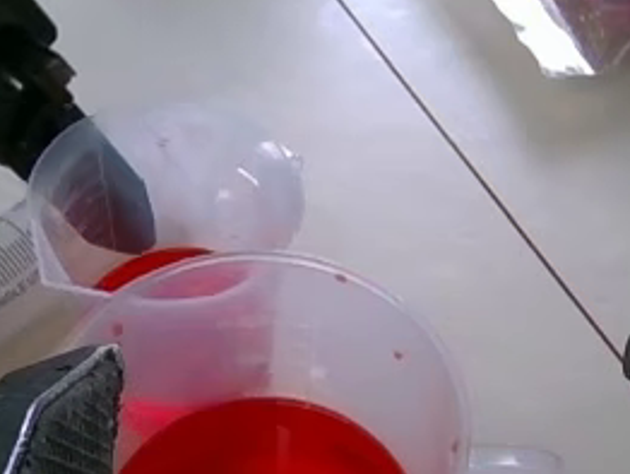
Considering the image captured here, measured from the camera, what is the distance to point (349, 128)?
16.90 inches

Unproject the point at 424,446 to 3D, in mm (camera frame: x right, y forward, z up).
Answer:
(28, 238, -53)

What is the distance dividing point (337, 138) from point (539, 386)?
0.148 metres

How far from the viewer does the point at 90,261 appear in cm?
29.3

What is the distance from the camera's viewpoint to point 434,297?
36.6 centimetres

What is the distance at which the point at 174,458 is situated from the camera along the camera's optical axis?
257mm

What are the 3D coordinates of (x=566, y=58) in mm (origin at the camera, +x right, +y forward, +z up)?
(111, 435, 78)

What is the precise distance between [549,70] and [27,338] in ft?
0.821

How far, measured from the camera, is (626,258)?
0.378 m

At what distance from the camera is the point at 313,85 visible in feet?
1.469

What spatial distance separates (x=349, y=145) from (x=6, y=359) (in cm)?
17.4

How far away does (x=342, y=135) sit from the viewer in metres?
0.426

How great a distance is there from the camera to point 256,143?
12.36 inches

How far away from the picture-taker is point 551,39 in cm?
44.3

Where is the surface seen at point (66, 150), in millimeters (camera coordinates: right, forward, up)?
(-72, 276, 25)
